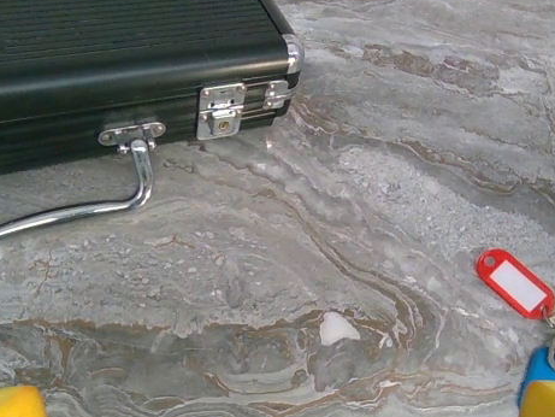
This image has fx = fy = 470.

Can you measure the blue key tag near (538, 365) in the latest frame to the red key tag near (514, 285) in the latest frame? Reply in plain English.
Measured point to point, the blue key tag near (538, 365) in the latest frame and the red key tag near (514, 285) in the latest frame are 48 millimetres apart.
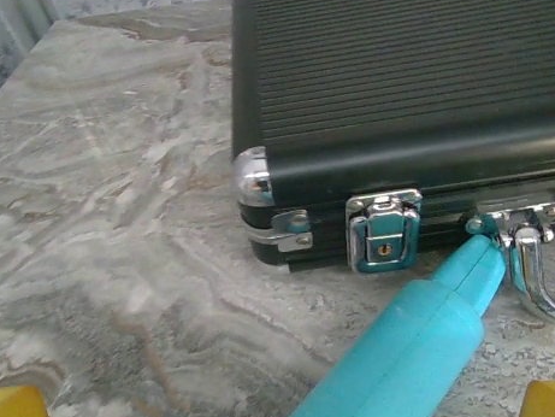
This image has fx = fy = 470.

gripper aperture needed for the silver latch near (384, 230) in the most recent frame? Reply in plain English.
The width across the silver latch near (384, 230) in the most recent frame works out to 27 millimetres.
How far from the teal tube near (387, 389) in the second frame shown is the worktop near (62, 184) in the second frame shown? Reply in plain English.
Going straight from the worktop near (62, 184) in the second frame shown to the teal tube near (387, 389) in the second frame shown covers 228 millimetres.
